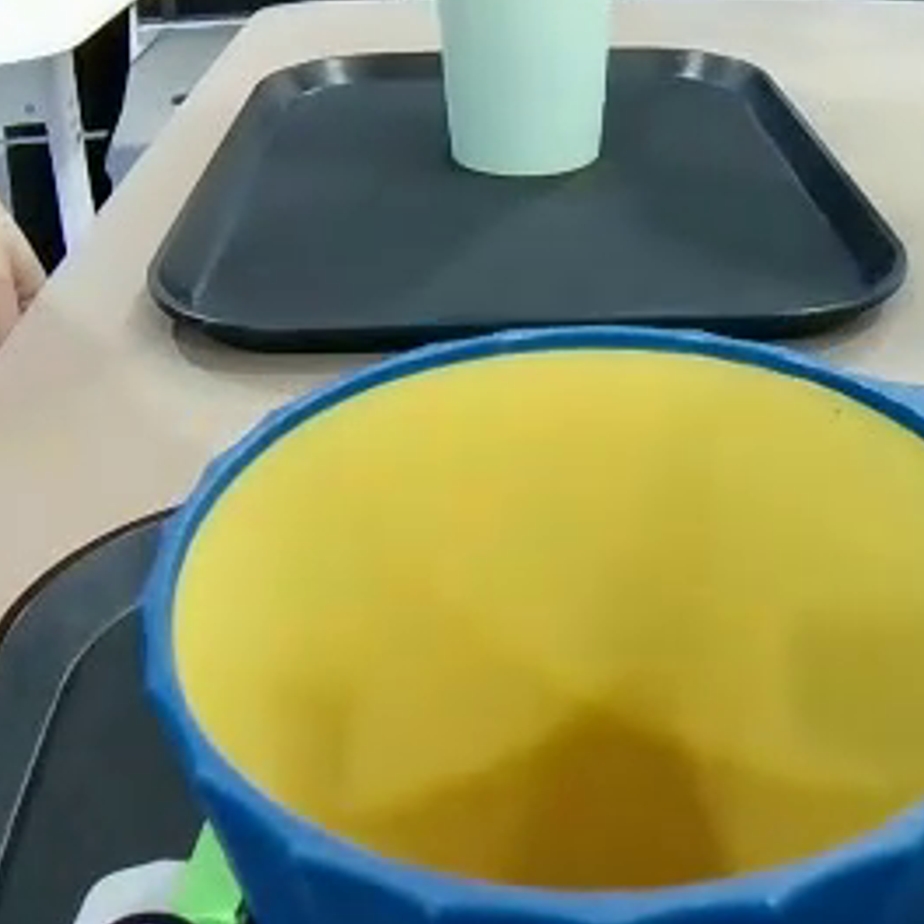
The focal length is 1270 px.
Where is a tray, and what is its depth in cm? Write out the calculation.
Pixel: (330, 232)
Endpoints: (188, 209), (860, 192)
Size in pixels = √((860 - 188)² + (209 - 192)²) = 672 px
Physical size ≈ 26.2 cm
Depth = focal length × physical size / size in pixels = 1270 × 26.2 / 672 = 49.5 cm
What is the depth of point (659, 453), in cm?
13.5
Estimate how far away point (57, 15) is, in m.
0.910
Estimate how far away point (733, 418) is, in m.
0.130
